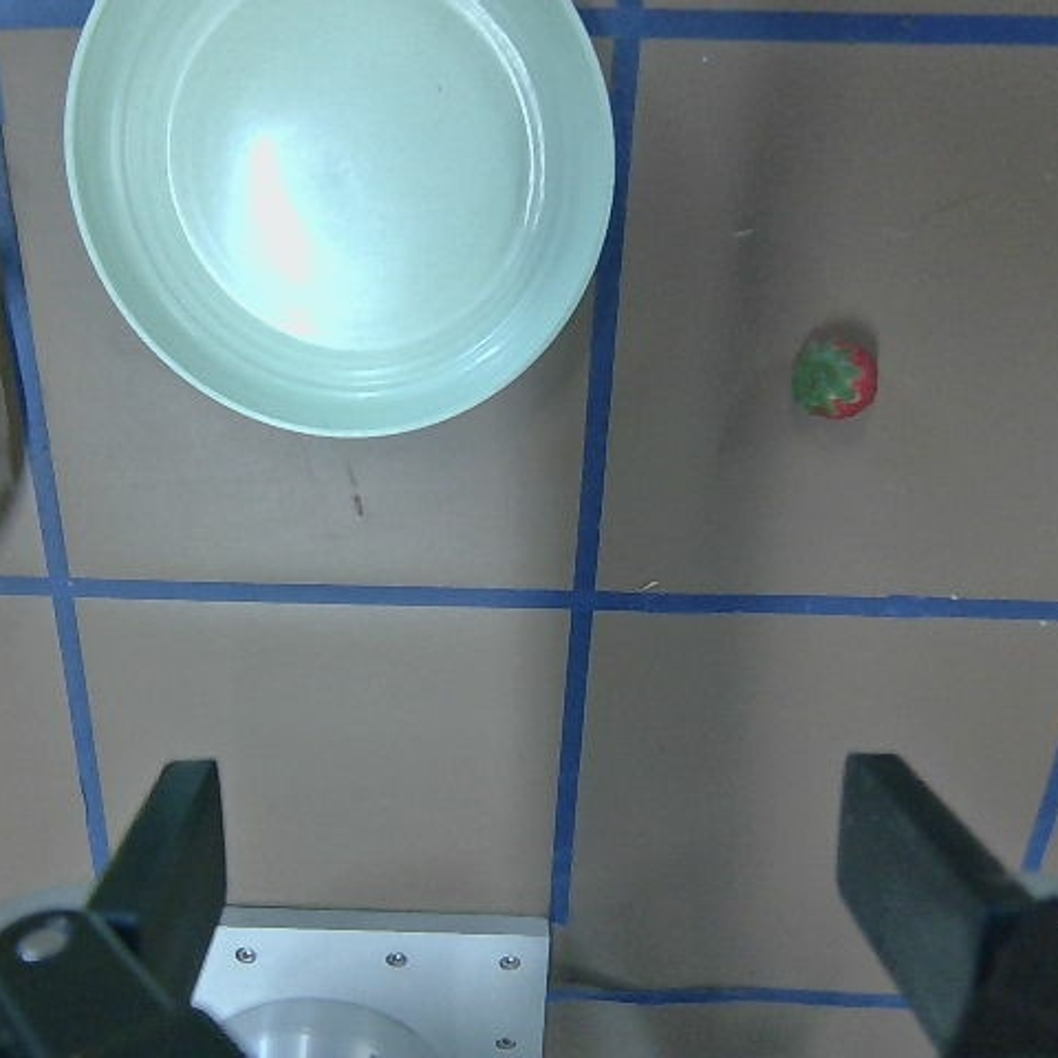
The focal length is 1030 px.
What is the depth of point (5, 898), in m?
0.547
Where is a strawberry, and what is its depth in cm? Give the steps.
Pixel: (838, 373)
Endpoints: (835, 340), (835, 417)
Apparent span = 417 - 340 = 77 px
Real span ≈ 3.0 cm
Distance = focal length * real span / apparent span = 1030 * 3.0 / 77 = 40.1 cm
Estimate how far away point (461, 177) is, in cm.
38.8
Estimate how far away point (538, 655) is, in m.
0.479
